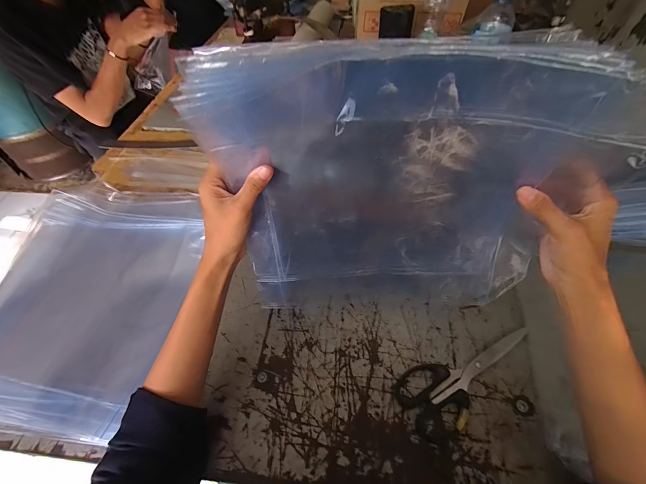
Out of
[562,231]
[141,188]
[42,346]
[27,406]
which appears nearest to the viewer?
[562,231]

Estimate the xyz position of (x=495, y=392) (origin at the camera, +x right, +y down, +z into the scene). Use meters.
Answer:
(0.199, 0.174, 0.335)

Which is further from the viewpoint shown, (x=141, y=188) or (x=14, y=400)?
(x=141, y=188)

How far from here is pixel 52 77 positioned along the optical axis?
778 millimetres

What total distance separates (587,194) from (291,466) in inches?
15.28

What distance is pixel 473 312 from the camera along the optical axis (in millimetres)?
395

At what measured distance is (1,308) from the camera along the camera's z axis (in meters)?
0.407

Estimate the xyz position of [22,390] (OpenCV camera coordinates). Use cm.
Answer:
(-34.4, 17.0, 33.1)

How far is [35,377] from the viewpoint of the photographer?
0.339 meters

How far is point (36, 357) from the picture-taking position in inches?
13.94

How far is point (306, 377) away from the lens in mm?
351

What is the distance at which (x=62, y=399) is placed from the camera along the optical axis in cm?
31.3

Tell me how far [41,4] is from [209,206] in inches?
38.93

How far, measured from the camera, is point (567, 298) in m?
0.273

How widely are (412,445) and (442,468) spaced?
33mm

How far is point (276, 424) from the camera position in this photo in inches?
12.78

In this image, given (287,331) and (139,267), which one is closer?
(287,331)

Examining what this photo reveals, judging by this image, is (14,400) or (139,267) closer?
(14,400)

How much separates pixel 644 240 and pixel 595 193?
30.5 cm

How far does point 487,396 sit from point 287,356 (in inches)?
9.40

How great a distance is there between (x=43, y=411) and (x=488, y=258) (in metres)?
0.529

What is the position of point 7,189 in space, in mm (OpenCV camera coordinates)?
(-2017, -336, 1853)

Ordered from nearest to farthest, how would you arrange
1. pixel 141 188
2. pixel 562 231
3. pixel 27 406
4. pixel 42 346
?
1. pixel 562 231
2. pixel 27 406
3. pixel 42 346
4. pixel 141 188
